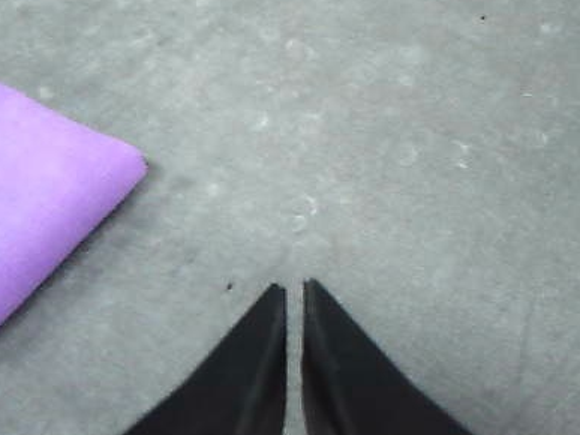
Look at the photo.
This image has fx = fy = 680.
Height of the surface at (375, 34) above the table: 0 cm.
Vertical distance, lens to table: 28 cm.
